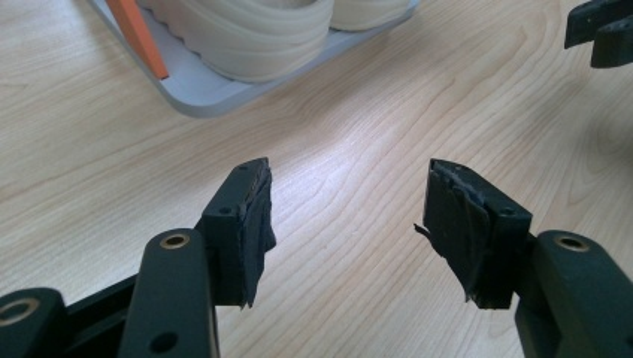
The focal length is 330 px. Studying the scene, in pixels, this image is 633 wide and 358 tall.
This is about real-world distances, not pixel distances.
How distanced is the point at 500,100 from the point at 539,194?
0.285ft

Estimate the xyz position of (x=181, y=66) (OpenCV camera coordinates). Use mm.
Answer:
(-84, -70, 201)

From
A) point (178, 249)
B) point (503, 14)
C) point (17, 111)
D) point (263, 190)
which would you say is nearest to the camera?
point (178, 249)

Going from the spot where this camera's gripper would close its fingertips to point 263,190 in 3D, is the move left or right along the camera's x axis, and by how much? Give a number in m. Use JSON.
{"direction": "left", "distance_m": 0.025}

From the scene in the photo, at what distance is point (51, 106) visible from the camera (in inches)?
7.15

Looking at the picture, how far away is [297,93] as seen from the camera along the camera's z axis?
22.7cm

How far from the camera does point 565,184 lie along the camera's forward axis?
249mm

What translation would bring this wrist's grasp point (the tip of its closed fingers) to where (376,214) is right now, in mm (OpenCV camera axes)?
(27, 20, 88)

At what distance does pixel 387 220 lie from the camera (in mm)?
200

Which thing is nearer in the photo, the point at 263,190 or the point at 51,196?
the point at 263,190

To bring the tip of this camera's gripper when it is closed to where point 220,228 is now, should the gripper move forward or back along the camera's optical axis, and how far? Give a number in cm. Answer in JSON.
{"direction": "back", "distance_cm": 3.9}

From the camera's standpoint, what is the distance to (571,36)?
211 mm

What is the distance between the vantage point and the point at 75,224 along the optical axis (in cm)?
15.8

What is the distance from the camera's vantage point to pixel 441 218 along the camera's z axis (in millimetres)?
95

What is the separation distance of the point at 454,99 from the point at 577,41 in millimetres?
82

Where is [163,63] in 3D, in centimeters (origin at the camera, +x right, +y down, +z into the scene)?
(-9.0, -6.8, 18.9)

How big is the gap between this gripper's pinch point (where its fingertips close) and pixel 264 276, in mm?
83

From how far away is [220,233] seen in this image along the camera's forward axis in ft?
0.239

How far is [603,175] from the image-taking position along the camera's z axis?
0.264 m

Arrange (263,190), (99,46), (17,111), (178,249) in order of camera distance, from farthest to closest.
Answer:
(99,46)
(17,111)
(263,190)
(178,249)

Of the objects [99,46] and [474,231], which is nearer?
[474,231]

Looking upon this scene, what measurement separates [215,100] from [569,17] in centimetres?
22.9

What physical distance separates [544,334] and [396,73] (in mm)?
228

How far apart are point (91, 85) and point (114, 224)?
3.59 inches

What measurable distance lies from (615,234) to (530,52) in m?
0.185

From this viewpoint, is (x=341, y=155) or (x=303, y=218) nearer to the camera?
(x=303, y=218)

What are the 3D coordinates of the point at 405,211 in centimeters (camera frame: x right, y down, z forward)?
(5.6, 2.0, 20.5)
